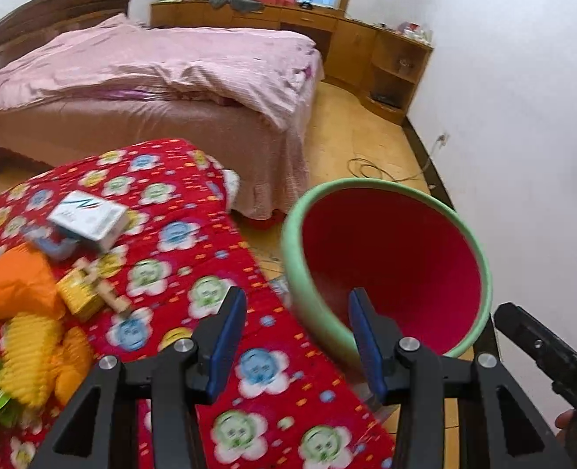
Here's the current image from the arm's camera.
Input: What's the range from the camera to the surface at (468, 199)? Roughly is fine.
Output: 1080 mm
Input: What's the range from the camera to the surface at (139, 311)? Roughly is fine.
Output: 187 mm
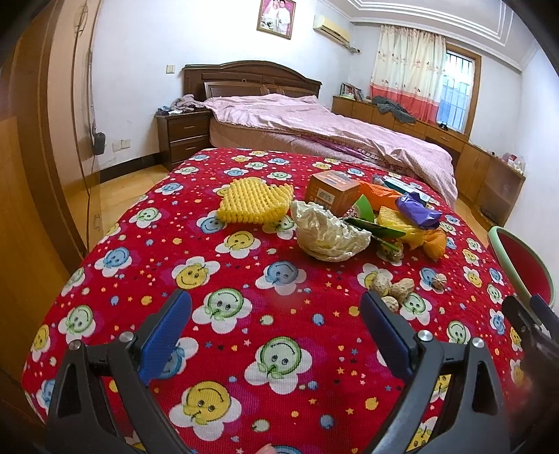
Input: What's the range from the camera to the surface at (168, 224)? Roughly is fine.
Output: 215 mm
Input: What's the range from the camera to the surface at (375, 72)? Roughly is fine.
Output: 2638 mm
